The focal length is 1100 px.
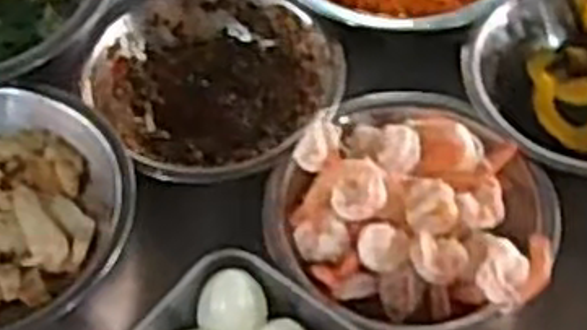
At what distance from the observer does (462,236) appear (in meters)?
0.646

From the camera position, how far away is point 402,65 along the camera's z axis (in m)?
0.771

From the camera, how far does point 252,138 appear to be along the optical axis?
0.736 meters

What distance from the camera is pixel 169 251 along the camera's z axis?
0.740 meters

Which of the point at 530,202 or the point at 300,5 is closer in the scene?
the point at 530,202

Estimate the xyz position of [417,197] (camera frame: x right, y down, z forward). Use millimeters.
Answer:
(72, 19, 638)

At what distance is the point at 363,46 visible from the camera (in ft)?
2.512

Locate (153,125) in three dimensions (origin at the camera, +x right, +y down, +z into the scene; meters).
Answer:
(-0.092, -0.026, 0.739)

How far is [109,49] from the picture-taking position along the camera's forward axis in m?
0.736

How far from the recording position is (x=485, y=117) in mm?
686

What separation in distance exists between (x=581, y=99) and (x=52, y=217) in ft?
1.121

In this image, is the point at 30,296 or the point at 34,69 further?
the point at 34,69

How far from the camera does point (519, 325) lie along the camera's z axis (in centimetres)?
70.4

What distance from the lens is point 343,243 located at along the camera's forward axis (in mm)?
638

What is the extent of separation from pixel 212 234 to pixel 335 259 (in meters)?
0.145

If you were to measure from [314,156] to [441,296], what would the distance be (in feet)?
0.369

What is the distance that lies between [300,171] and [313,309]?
0.295 ft

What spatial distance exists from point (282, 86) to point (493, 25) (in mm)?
148

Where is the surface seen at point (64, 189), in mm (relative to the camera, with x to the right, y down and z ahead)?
(-142, 15, 694)

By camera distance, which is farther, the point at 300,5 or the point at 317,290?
the point at 300,5
